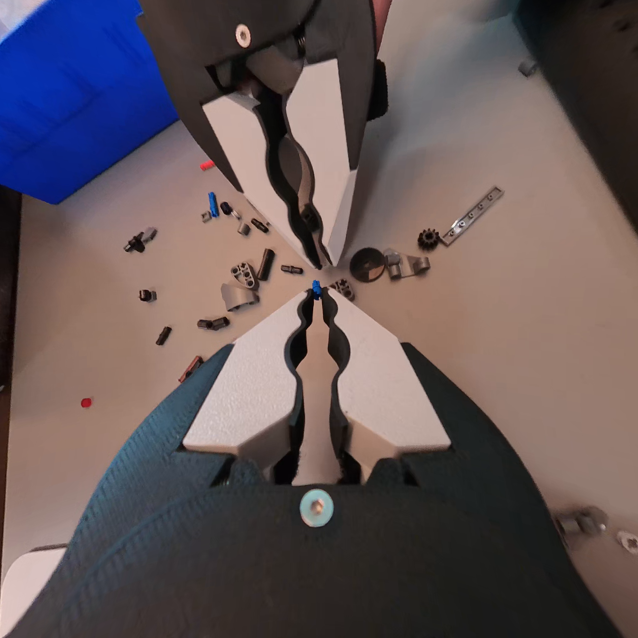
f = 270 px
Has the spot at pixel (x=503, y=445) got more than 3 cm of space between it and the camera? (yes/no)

yes

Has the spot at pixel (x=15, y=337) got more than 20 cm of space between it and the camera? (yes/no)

yes

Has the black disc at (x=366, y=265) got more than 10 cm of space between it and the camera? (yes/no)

yes

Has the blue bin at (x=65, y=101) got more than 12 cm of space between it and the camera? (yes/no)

yes

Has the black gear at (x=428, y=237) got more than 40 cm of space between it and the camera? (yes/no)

no

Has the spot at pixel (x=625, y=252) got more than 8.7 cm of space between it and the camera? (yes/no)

yes

